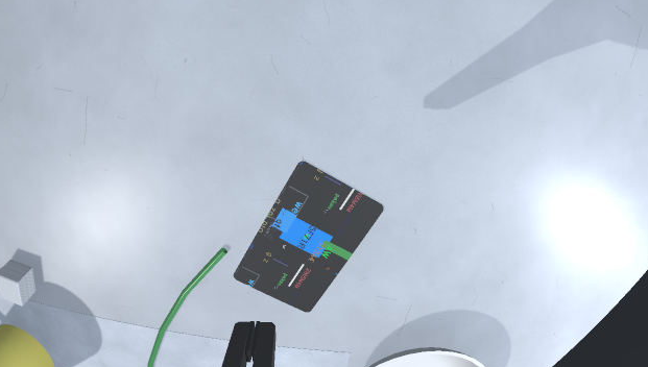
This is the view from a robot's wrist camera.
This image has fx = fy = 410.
In camera coordinates, the spot at pixel column 327, row 168 has a depth of 217 mm.
Looking at the spot at pixel column 475, row 29 and the spot at pixel column 489, row 184, the one further back is the spot at pixel column 489, row 184.
The distance between the lens and the block near column 16, row 282 is 219 mm.
